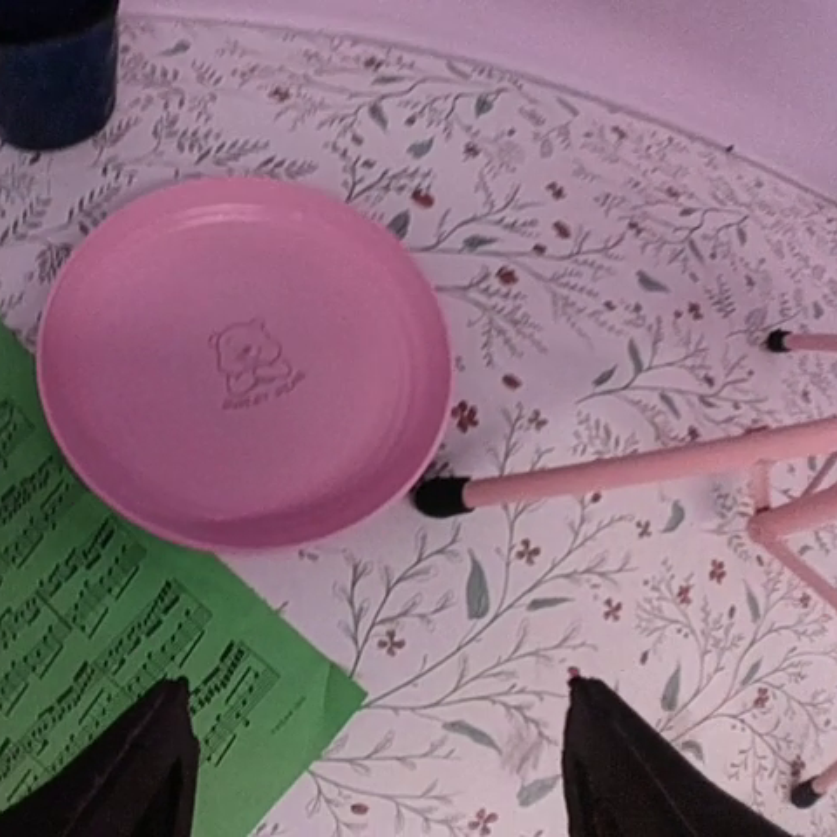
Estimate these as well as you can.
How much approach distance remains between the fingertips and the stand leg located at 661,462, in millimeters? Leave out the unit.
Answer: 124
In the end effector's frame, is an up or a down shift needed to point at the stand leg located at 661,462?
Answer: down
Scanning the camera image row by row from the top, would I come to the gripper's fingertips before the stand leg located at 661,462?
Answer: no
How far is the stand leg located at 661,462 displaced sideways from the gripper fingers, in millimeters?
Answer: right: 111
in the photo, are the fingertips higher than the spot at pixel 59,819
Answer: yes
